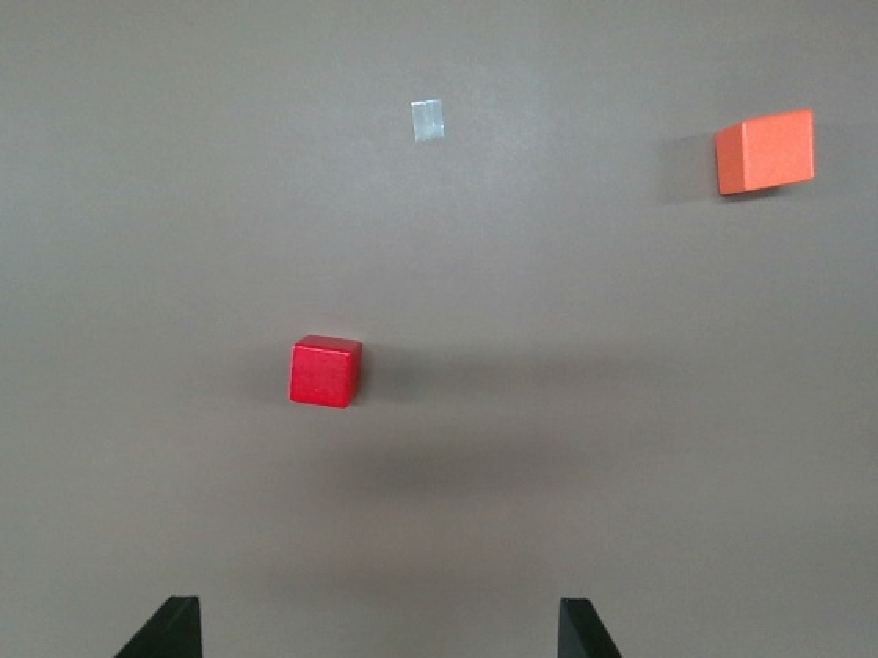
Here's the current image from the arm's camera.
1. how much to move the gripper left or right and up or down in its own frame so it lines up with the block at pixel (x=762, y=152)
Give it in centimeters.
right by 26.1 cm, then up by 20.6 cm
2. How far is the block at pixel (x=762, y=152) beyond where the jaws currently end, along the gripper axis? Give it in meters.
0.297 m
